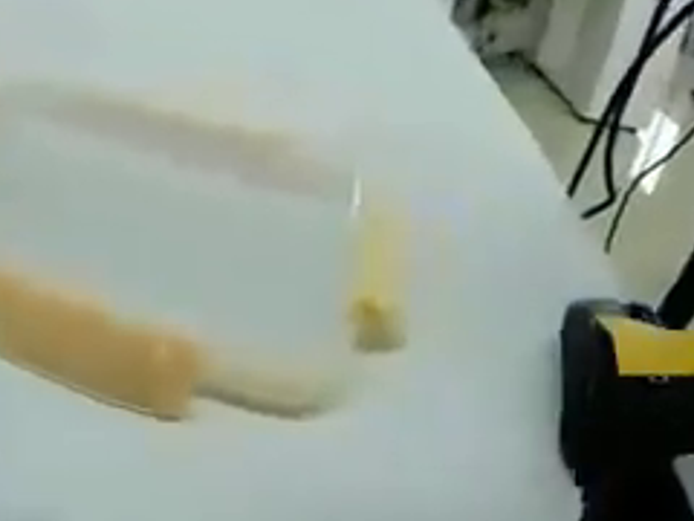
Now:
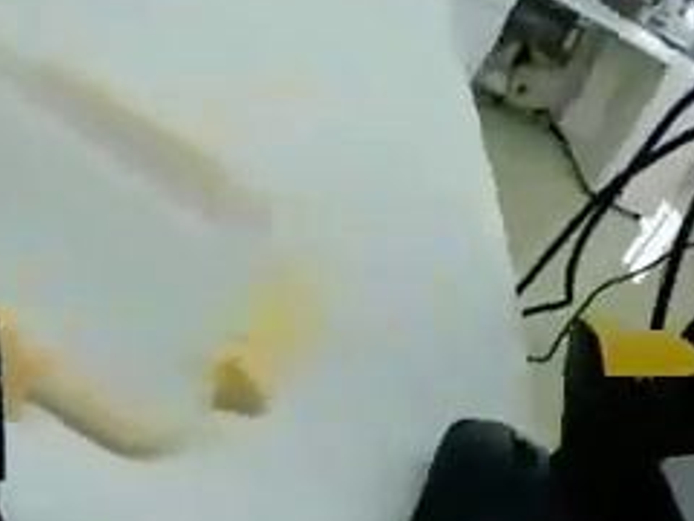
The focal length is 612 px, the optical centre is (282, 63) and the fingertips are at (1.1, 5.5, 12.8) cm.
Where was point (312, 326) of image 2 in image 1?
[414, 261]
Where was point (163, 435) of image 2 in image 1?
[320, 390]
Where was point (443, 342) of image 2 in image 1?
[528, 250]
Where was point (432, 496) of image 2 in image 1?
[574, 370]
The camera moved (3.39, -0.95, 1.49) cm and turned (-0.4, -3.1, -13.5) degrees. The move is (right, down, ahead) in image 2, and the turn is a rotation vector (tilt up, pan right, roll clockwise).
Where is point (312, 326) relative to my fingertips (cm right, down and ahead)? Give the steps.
In image 1: (414, 261)
Lens distortion: large, but it has little effect on this depth
Without the rotation = (414, 261) rotated by (0.4, 3.1, 13.5) degrees = (398, 288)
Shift in x = 398 − 312 = 86 px
Pixels from centre = 398 − 282 = 116 px
Depth = (focal length × move right − pixels from centre × move ahead) / shift = (612 × 3.39 − 116 × 1.49) / 86 = (2074.68 − 172.84) / 86 = 1901.84 / 86 = 22.1 cm
Right of the camera ≈ 1.2 cm
Down from the camera ≈ 10.2 cm
Offset = (right, down, depth) − fingertips = (1.2, 10.2, 22.1) − (1.1, 5.5, 12.8) = (0.1, 4.7, 9.3) cm
Would the fingertips close on that exact spot? no
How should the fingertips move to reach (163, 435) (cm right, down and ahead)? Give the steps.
In image 1: (320, 390)
Lens distortion: too large to triangulate
Estimated depth ≈ 15.3 cm
Right of the camera ≈ -3.5 cm
Down from the camera ≈ 10.9 cm
Offset = (right, down, depth) − fingertips = (-3.5, 10.9, 15.3) − (1.1, 5.5, 12.8) = (-4.6, 5.4, 2.5) cm
Would the fingertips close on that exact spot? no
